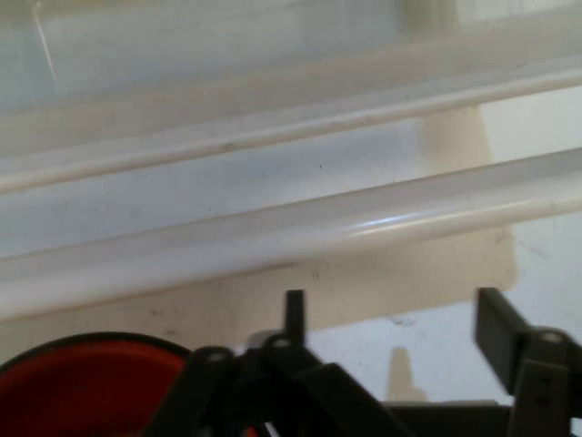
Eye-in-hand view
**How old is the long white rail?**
The photo can't show its age, so I can't tell.

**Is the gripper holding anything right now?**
Can't tell, nothing clearly between the fingers

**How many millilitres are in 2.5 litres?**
There are 2500 millilitres in 2.5 litres.

**What's the distance from my viewpoint to point column 20, row 402?**
Its depth is about 10.0 in.

**From where this photo was taken, how far away is the red bowl at column 83, row 381?**
About 10.5 in from the camera.

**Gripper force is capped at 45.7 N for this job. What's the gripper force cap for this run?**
The gripper force cap is 45.7 N.

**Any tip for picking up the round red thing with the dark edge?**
Grip the rim gently, keep it level

